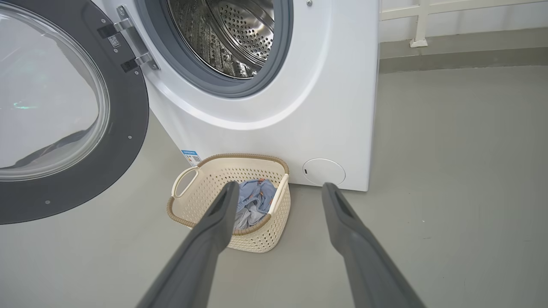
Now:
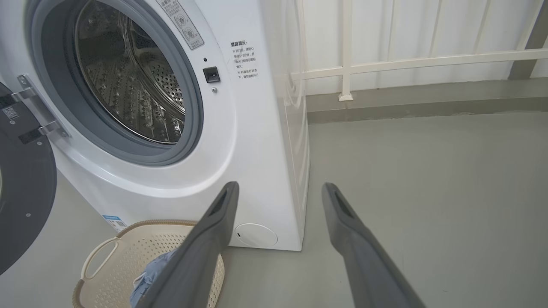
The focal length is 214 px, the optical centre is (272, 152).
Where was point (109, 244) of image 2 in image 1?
[191, 171]
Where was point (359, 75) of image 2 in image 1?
[438, 18]
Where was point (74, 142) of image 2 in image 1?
[162, 75]
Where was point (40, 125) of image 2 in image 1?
[135, 57]
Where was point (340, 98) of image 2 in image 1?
[412, 44]
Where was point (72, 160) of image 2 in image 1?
[160, 92]
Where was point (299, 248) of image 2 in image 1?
[365, 188]
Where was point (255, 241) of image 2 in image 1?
[321, 177]
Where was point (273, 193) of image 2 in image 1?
[352, 125]
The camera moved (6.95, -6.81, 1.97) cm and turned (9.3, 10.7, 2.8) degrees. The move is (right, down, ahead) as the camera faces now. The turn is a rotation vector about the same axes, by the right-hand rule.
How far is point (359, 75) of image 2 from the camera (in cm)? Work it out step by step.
Match in image 1: (438, 18)
Lens distortion: too large to triangulate
Depth ≈ 109.7 cm
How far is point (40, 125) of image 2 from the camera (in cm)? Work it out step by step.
Match in image 1: (135, 57)
Lens distortion: too large to triangulate
Depth ≈ 40.4 cm
